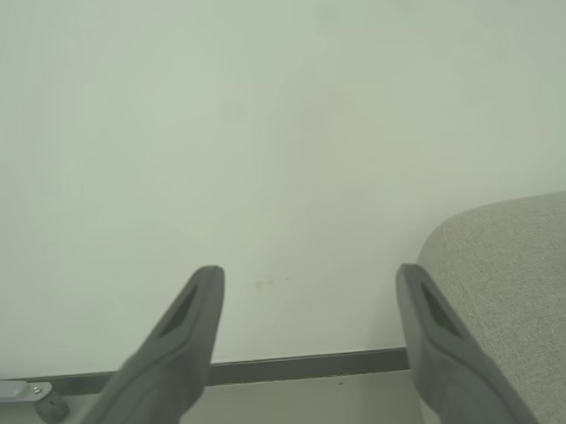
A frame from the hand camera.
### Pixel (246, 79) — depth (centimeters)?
58.7 cm.

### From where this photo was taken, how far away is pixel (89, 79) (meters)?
0.623 m.

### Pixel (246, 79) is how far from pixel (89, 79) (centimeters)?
21.1 cm.

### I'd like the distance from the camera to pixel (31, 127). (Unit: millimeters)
664 mm.

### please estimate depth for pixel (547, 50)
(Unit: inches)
20.1 in.

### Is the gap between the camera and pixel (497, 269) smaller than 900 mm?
Yes.

